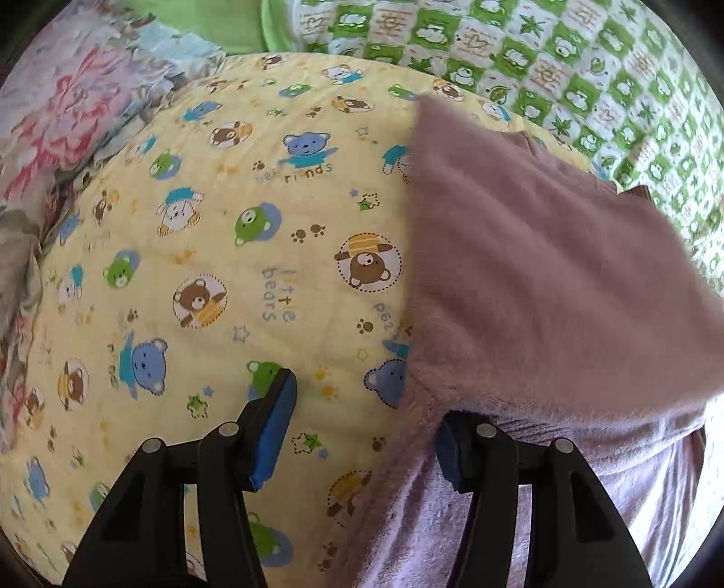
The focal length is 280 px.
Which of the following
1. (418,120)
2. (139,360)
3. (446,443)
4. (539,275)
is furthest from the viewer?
(418,120)

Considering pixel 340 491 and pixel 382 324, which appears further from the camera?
pixel 382 324

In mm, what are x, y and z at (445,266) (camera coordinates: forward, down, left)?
(128, -18, -42)

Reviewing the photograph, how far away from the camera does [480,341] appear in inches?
4.43

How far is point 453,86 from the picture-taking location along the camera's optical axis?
0.20 m

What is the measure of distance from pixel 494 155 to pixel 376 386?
0.529ft

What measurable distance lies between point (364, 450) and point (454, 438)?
0.04 metres

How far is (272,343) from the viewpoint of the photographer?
120mm

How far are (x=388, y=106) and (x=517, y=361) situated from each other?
19.5cm

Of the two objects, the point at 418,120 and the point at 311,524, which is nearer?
the point at 311,524

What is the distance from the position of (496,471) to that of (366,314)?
0.293ft

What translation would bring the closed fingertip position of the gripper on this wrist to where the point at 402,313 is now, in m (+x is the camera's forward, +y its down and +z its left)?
(0.002, -0.031, -0.022)

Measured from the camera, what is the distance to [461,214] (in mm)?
135

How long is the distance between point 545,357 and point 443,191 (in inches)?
3.99

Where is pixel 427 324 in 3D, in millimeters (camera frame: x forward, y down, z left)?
(120, 9, -31)

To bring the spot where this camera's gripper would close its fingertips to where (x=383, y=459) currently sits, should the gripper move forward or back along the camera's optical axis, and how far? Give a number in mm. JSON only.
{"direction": "back", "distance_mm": 31}

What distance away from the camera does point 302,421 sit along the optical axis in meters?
0.11

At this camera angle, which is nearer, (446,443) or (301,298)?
(446,443)

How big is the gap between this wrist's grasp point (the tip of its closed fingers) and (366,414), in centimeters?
2.2

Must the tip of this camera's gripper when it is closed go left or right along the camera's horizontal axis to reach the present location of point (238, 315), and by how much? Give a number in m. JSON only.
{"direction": "left", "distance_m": 0.055}

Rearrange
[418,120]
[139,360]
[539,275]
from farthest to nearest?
[418,120], [539,275], [139,360]

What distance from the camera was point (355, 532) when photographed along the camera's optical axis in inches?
3.41

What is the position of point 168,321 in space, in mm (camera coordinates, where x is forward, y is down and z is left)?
(114, 8, 92)

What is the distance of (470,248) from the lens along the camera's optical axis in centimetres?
12.9

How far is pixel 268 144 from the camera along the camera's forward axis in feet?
0.50

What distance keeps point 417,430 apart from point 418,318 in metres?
0.05

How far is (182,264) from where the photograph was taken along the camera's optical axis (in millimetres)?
127
